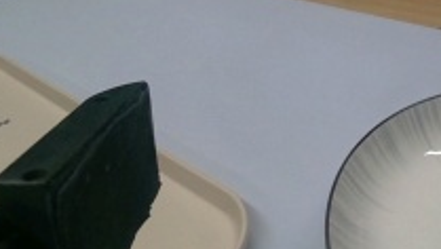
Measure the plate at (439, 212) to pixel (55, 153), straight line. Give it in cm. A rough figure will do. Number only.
20

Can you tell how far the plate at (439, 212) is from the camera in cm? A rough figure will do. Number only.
22

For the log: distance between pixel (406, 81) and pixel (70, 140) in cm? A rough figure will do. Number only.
28

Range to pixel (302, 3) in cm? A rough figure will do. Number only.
44

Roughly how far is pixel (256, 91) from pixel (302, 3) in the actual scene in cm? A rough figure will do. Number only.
14

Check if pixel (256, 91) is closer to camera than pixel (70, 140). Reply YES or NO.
NO

